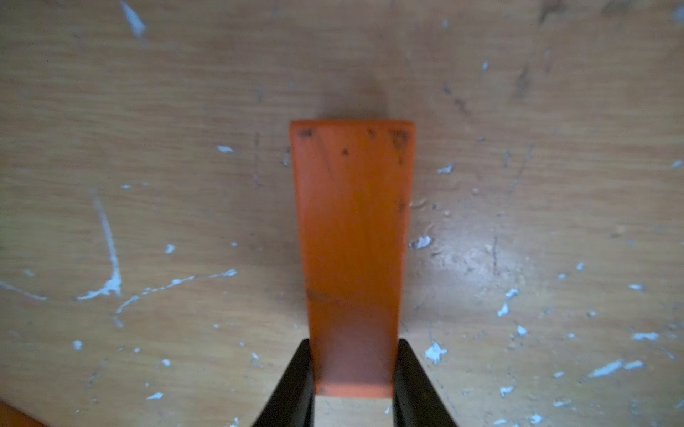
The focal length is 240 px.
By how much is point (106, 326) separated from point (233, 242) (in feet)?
0.272

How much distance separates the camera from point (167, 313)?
105mm

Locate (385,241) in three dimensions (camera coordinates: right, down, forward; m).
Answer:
(0.010, 0.006, 0.067)

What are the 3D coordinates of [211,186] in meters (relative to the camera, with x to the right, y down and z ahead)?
(-0.047, -0.009, 0.081)

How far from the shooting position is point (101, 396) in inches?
5.26

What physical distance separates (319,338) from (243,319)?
43mm

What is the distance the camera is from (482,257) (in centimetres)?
8.5

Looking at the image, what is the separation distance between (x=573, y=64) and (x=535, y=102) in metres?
0.011

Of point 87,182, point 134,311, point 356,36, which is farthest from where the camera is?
point 134,311

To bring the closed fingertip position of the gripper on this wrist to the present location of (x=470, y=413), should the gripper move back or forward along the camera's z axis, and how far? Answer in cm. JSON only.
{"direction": "forward", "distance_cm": 2.5}

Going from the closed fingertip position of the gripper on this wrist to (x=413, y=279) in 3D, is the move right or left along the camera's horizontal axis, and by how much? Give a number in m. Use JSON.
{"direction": "right", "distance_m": 0.024}

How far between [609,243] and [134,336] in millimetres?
197

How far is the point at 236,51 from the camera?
0.216ft

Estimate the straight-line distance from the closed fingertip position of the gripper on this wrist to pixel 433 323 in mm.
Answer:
36

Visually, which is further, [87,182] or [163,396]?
[163,396]

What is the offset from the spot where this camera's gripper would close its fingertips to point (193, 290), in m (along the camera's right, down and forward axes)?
(-0.065, -0.021, 0.004)

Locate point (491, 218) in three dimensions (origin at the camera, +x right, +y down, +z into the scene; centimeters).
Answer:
(4.7, 0.1, 8.0)

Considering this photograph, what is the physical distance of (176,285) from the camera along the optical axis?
9.9 cm

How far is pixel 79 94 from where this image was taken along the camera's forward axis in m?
0.072

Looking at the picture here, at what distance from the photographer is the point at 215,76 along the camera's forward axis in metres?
0.068

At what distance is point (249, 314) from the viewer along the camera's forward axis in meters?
0.103

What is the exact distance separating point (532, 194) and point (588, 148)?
18 mm

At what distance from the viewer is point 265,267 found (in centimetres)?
9.3

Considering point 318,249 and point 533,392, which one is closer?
point 318,249

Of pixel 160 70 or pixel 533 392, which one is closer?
pixel 160 70

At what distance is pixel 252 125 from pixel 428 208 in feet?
0.200

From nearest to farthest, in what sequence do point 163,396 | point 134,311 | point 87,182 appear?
1. point 87,182
2. point 134,311
3. point 163,396
